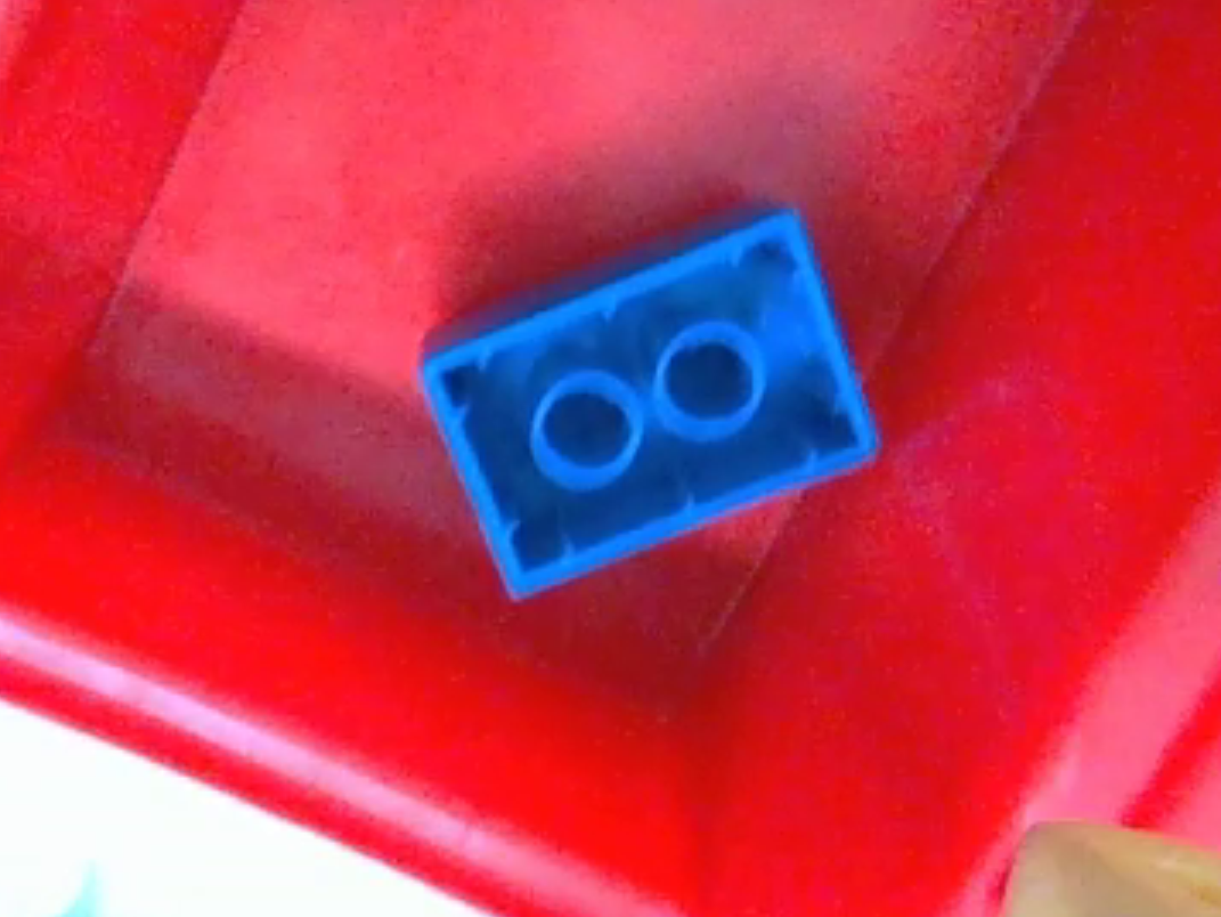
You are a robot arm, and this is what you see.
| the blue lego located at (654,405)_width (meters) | 0.032 |
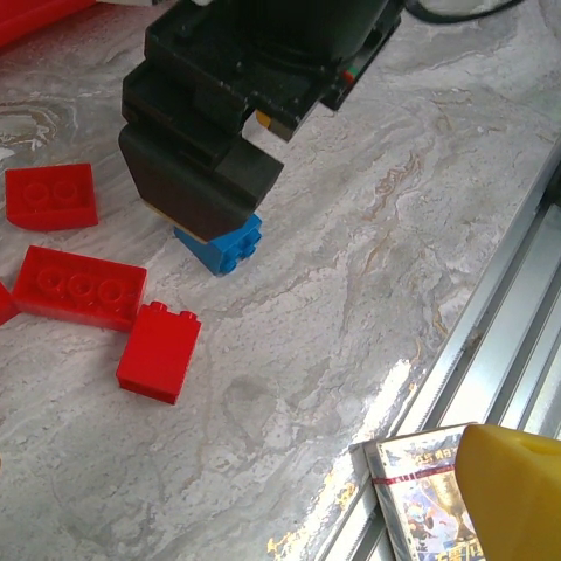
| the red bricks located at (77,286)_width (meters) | 0.035 |
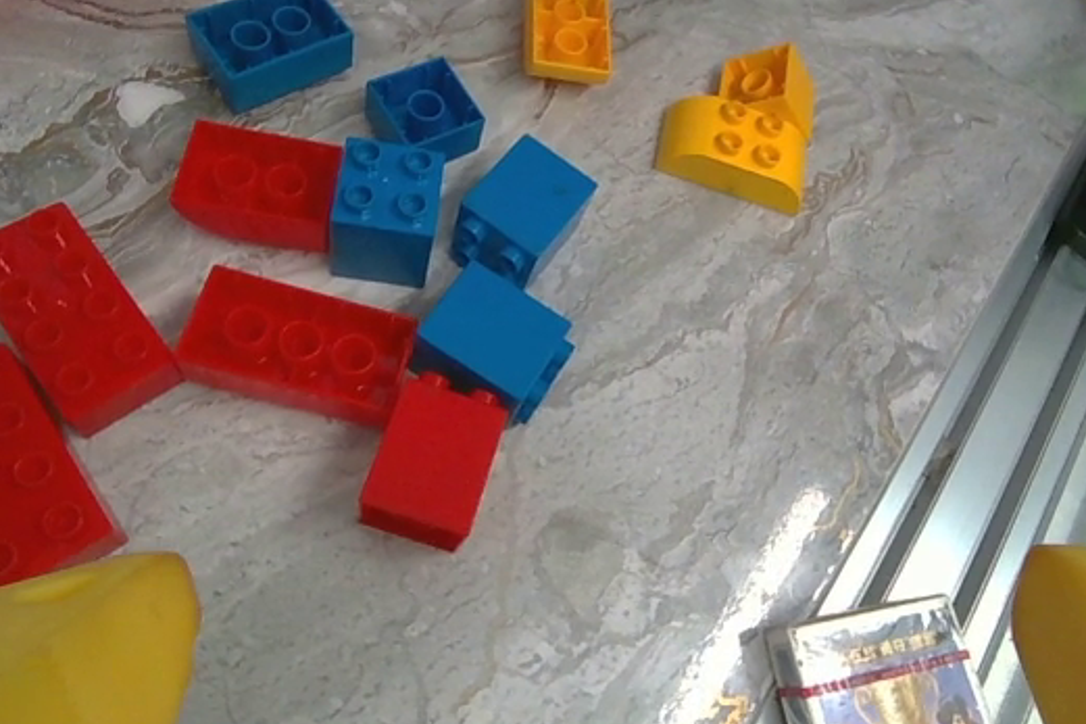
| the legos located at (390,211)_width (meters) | 0.031 |
